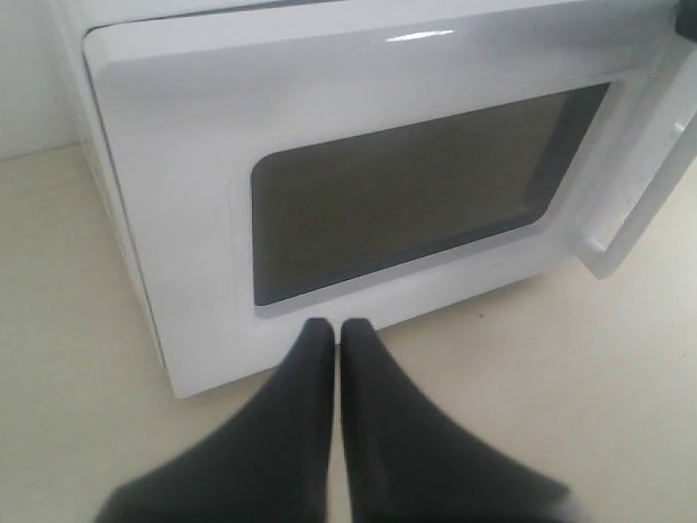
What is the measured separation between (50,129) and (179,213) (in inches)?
14.82

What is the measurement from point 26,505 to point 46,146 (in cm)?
35.2

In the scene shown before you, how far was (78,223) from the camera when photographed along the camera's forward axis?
49.7cm

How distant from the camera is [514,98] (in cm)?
28.6

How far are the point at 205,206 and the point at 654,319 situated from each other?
39.6cm

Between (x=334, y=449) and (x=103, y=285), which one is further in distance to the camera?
(x=103, y=285)

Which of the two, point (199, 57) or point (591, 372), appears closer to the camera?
point (199, 57)

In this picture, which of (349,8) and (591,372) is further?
(591,372)

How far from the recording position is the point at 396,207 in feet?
1.08

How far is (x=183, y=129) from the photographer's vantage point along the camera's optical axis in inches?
8.52

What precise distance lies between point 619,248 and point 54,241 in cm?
45.9

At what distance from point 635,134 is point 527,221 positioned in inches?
3.62

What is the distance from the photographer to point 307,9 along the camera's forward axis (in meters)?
0.22

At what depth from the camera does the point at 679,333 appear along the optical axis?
46.4 centimetres

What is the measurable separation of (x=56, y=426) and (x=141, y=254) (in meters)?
0.19

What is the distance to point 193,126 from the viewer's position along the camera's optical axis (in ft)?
0.71

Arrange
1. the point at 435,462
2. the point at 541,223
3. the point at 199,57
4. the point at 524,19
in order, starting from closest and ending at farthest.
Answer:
the point at 435,462 → the point at 199,57 → the point at 524,19 → the point at 541,223

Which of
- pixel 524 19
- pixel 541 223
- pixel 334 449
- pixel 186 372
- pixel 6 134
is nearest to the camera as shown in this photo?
pixel 334 449

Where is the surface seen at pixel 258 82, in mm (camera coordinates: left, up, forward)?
(35, 70, 213)

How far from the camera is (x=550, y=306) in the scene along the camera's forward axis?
47.3 cm

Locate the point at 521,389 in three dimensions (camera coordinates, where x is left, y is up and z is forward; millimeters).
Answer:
(-127, -94, 416)

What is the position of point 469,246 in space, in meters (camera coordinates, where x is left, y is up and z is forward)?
(-0.088, 0.011, 0.405)

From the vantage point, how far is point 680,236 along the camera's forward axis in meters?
0.55
